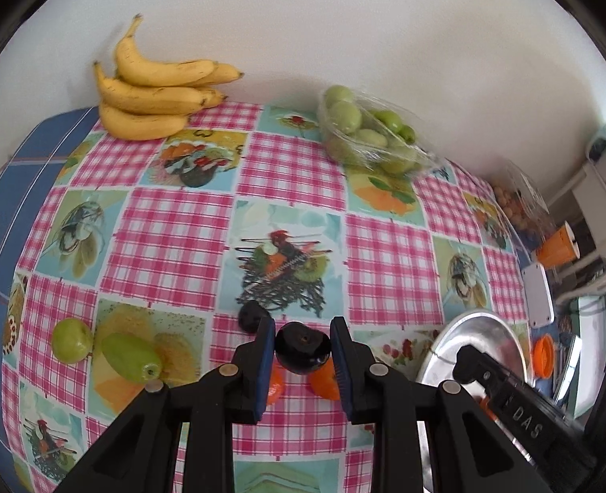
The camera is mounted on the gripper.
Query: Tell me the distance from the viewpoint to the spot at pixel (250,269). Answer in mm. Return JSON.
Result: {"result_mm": 223}
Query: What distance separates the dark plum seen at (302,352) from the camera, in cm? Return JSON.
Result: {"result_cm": 11.0}
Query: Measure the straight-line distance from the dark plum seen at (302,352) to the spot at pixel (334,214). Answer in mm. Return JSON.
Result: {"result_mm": 186}
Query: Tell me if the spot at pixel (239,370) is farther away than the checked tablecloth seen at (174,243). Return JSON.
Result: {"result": false}
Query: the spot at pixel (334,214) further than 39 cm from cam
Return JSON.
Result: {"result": false}
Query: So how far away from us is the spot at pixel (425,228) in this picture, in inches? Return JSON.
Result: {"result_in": 11.7}
